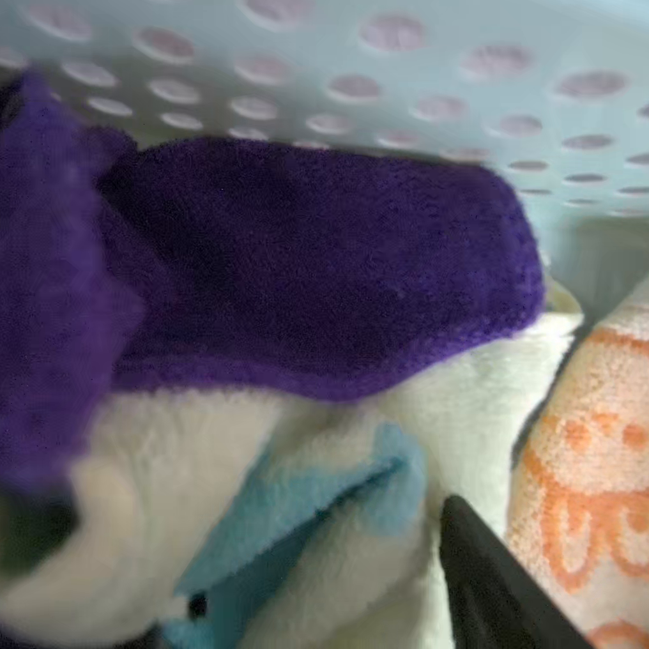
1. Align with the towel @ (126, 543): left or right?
With the gripper as reference, the towel @ (126, 543) sits to the left.
